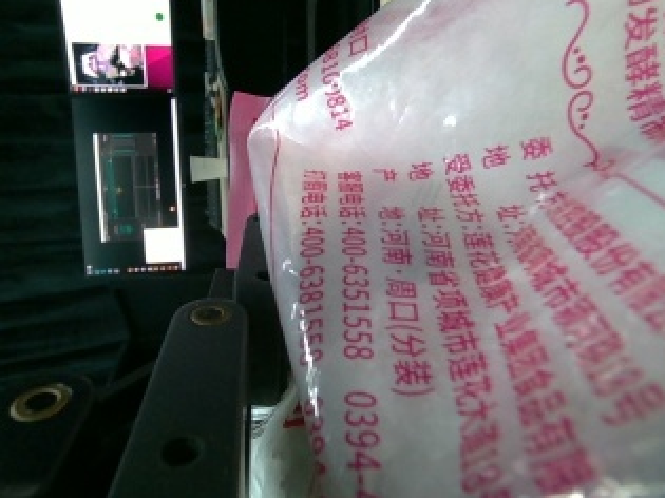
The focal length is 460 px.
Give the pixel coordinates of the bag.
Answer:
[503,256]

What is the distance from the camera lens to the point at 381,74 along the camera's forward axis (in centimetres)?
10.6

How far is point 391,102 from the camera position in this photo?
10.6 cm

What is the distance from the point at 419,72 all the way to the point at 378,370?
67mm

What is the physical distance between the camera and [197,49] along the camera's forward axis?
5.911 feet

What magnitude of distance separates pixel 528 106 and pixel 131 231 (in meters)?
1.912

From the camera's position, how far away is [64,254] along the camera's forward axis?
198.6cm

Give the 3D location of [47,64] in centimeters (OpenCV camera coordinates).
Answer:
(-122.4, -79.4, 186.0)

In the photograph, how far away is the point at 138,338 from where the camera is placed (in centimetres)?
202.8

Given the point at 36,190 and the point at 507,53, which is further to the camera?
the point at 36,190

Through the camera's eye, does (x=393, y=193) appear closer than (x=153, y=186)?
Yes

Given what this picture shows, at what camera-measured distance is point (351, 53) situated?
109 mm

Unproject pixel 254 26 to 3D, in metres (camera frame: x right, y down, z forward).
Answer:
(-0.206, -0.583, 1.181)

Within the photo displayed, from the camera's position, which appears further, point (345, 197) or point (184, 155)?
point (184, 155)

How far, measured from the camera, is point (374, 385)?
0.075 metres

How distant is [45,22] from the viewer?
183.3 cm

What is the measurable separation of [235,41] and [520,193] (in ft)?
4.064

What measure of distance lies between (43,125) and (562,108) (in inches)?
89.67
